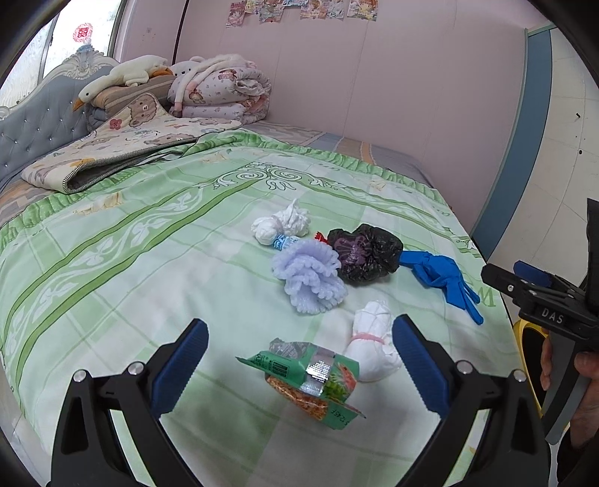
Looking through the camera, the spot at pixel (319, 70) is about 124.8 cm away.
Of the pair the spot at pixel (309, 314) and the spot at pixel (480, 200), the one farther out is the spot at pixel (480, 200).
The segment joining the spot at pixel (300, 204) and the spot at pixel (309, 314) has a length of 24.4 cm.
